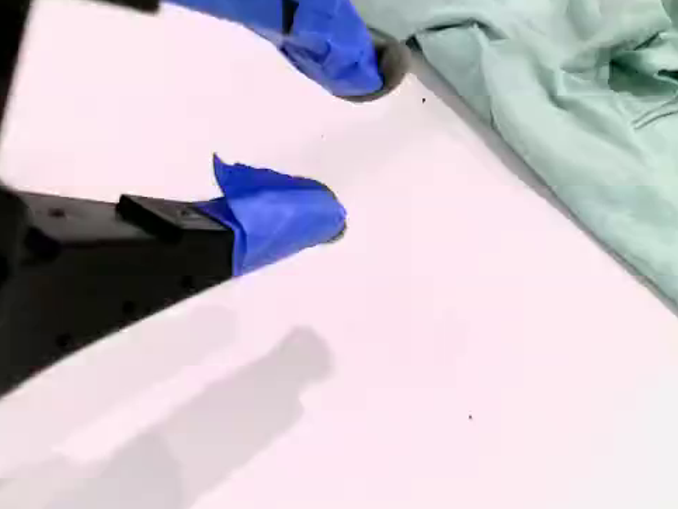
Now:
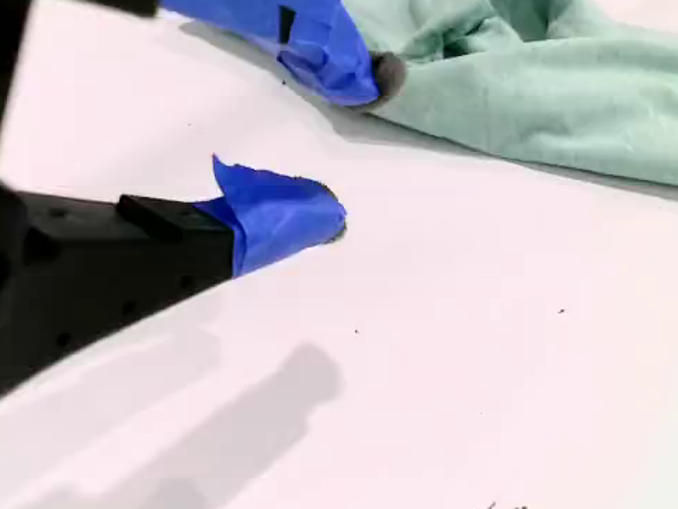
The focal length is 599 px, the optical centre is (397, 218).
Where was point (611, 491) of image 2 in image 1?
out of view
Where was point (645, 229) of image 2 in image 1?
out of view
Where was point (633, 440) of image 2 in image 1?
out of view
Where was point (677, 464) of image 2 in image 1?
out of view
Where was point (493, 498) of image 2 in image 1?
out of view
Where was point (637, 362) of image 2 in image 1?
out of view
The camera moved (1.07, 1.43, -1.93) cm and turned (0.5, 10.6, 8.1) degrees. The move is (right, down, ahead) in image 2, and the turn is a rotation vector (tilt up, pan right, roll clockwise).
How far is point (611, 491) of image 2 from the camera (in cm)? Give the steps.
Same point in image 1: out of view, so can't triangulate
Depth by eye ≈ 11.3 cm
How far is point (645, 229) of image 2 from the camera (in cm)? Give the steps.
Same point in image 1: out of view, so can't triangulate
Depth by eye ≈ 16.4 cm
